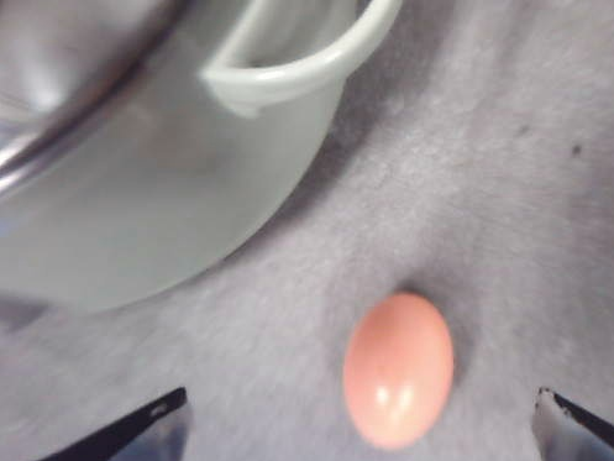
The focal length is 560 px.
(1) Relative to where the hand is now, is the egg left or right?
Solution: Right
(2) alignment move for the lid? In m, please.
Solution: Left: 0.157 meters, then up: 0.080 meters
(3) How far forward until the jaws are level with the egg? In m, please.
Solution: Around 0.075 meters
